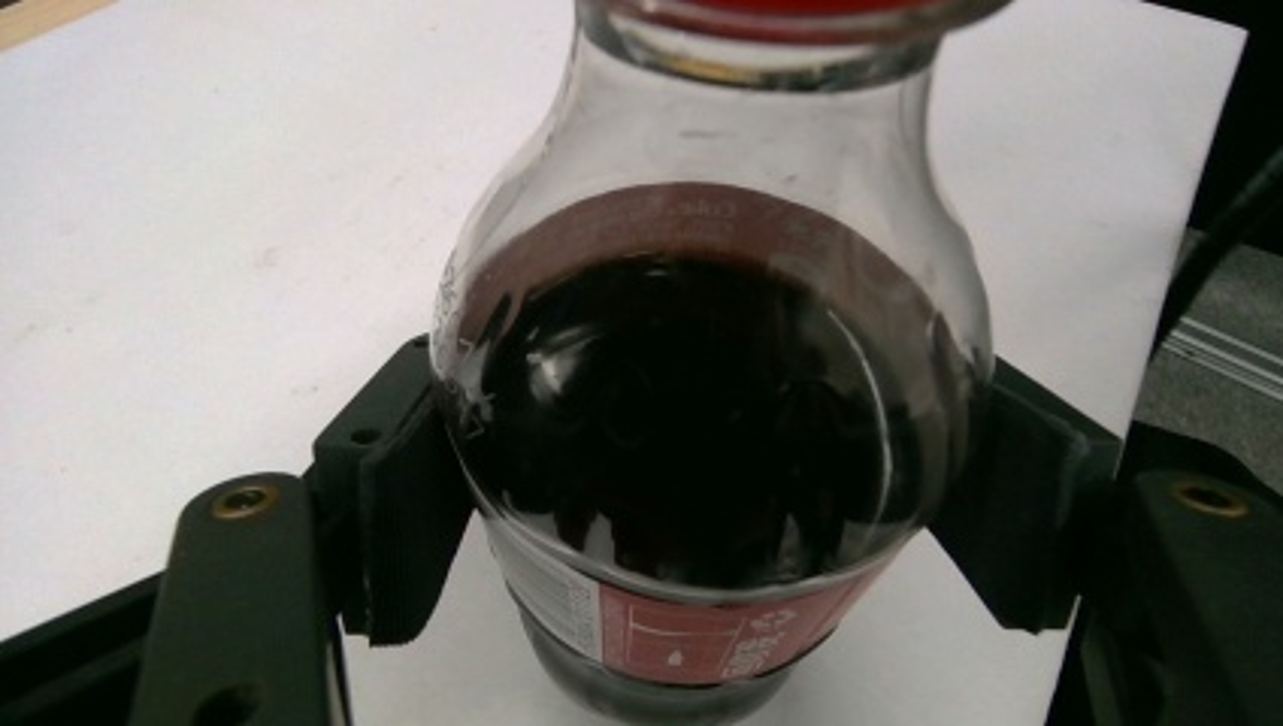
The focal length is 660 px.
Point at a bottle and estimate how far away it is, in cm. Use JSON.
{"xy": [715, 355], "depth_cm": 6.8}
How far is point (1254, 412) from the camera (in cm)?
106.8
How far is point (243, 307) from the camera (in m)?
0.225
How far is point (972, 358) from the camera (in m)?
0.082
